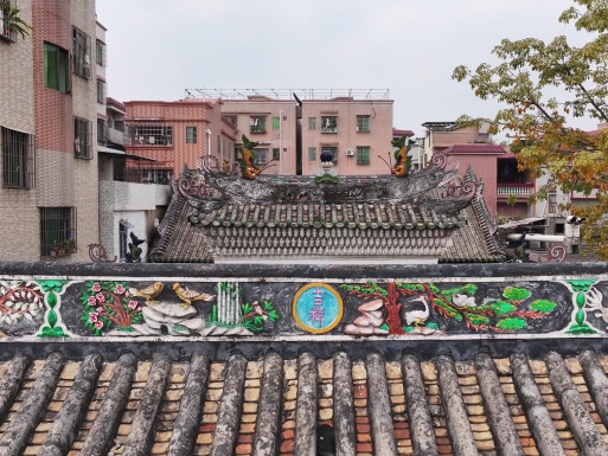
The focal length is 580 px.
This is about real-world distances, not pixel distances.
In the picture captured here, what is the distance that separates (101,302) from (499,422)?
9.94 ft

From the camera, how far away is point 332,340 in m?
4.42

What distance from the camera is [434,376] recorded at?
424cm

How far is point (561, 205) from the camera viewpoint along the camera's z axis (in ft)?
44.4

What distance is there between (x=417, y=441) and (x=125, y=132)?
114ft

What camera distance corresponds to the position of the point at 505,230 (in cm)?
3262

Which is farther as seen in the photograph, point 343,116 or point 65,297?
point 343,116

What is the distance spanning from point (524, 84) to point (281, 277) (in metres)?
11.0

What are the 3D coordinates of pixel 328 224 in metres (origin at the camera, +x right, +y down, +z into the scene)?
(0.45, -0.06, 10.37)

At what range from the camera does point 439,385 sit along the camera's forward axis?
4150mm

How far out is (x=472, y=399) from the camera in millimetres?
4043

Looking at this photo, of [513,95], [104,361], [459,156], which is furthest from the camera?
[459,156]

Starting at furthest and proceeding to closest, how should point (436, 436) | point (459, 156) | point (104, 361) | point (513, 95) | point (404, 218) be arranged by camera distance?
point (459, 156), point (513, 95), point (404, 218), point (104, 361), point (436, 436)

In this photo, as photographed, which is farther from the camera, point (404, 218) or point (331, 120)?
point (331, 120)

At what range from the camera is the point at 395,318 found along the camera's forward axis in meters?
4.41

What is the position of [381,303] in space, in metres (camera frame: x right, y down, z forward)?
(0.60, 0.59, 4.43)

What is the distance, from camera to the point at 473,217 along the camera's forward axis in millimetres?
20550

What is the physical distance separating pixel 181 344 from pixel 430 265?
2009 mm

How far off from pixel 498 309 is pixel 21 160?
14.6 m

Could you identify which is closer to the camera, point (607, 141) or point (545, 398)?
point (545, 398)

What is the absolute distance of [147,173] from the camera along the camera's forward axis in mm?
34783

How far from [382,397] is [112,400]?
184 centimetres

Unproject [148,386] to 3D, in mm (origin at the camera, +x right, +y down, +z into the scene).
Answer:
(-1090, 1117, 4110)
